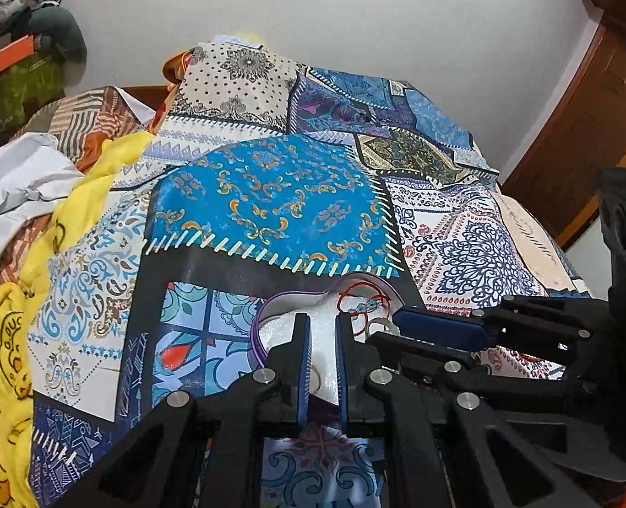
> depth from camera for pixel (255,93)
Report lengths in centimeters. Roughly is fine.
44 centimeters
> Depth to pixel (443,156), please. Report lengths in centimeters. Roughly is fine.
50 centimeters
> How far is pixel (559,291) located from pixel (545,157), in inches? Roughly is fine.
78 inches
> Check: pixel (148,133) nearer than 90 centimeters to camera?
Yes
